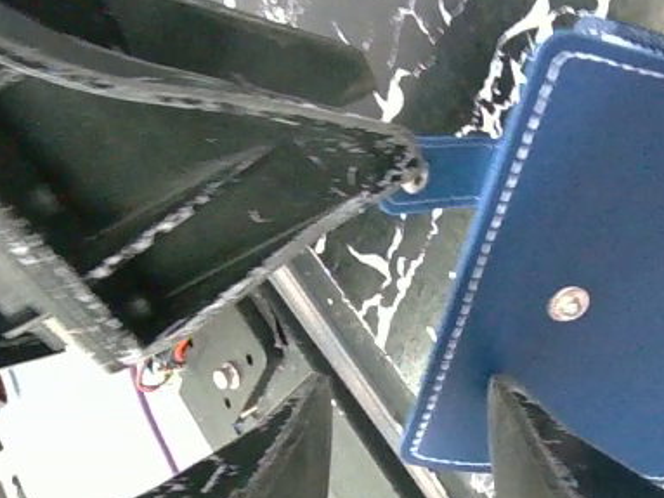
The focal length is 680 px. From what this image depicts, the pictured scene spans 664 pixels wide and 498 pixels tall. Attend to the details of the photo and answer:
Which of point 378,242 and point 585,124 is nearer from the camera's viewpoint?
point 585,124

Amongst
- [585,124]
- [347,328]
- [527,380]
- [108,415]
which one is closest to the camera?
[585,124]

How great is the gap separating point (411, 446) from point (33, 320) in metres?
0.091

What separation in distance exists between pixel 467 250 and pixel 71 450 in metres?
0.558

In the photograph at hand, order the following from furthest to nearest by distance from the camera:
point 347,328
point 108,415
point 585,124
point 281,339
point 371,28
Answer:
point 108,415 → point 281,339 → point 347,328 → point 371,28 → point 585,124

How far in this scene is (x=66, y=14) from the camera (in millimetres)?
196

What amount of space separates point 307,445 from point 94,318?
2.52 inches

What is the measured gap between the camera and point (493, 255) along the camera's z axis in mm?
132

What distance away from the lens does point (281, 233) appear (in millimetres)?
164

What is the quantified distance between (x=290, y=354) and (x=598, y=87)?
226mm

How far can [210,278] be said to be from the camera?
0.164 m

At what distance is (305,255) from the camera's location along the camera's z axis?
295 mm

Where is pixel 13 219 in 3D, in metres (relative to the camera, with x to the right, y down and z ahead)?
(-0.059, -0.005, 0.136)

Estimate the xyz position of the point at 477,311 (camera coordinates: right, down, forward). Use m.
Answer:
(0.030, 0.013, 0.139)

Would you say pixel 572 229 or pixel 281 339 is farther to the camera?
pixel 281 339

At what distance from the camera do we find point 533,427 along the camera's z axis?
0.103 meters

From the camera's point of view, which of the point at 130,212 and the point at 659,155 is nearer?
the point at 659,155

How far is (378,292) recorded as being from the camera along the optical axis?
26.2 cm

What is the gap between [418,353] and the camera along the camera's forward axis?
25.1 cm

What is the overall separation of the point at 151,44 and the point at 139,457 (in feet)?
1.159

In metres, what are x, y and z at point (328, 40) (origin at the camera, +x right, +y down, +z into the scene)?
(0.000, -0.062, 0.210)

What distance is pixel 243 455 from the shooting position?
9.9 cm
